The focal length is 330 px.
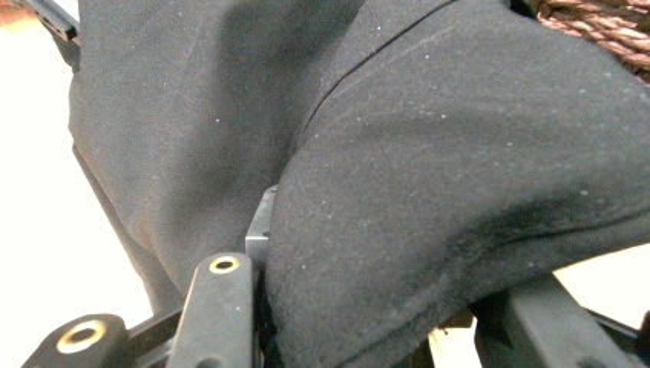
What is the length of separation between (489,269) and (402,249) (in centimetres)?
1.6

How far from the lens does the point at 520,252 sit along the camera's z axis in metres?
0.057

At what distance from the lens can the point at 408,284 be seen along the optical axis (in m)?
0.056

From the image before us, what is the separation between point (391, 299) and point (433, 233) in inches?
0.52

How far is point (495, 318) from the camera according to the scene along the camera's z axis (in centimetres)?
6.3

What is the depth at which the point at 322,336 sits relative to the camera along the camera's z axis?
0.059m

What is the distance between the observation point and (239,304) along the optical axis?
60mm

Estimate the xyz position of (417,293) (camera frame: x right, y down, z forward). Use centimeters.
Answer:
(1.6, 1.9, 5.7)

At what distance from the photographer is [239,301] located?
0.061 m

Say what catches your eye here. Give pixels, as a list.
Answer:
- black cloth (428, 230)

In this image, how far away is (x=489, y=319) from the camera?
0.066 m

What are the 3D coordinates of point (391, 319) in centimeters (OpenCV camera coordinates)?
(1.1, 2.3, 5.6)

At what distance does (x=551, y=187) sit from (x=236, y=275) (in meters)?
0.059

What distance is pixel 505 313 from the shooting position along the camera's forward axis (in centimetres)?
6.1
